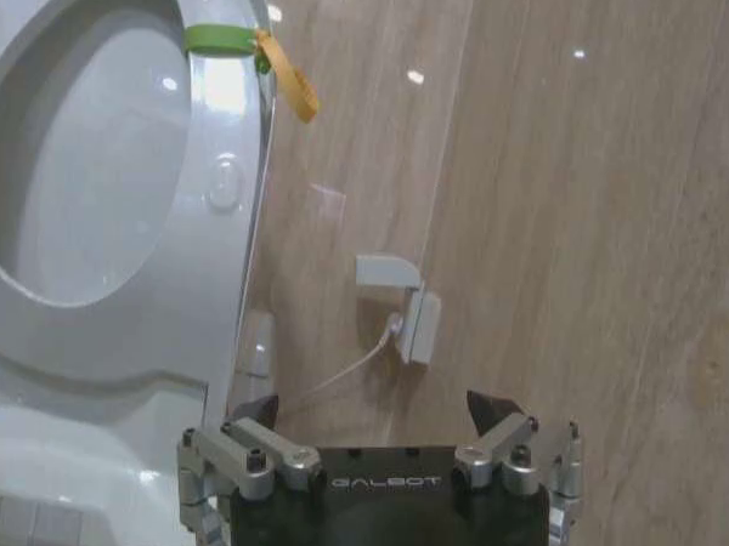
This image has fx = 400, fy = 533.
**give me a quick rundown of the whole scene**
A white toilet seat is on the left, with a green and yellow strap looped around it. Beside it is a glossy brown streaked surface with a white fitting and a thin white cable. A black and silver gripper marked GALBOT comes in from the bottom edge.

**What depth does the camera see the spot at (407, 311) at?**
approx. 68 centimetres

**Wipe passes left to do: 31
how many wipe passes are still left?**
There are 31 wipe passes left.

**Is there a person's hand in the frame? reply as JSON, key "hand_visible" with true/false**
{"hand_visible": false}

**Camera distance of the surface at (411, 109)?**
approx. 81 centimetres

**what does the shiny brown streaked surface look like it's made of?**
It looks like polished stone or stone-look tile.

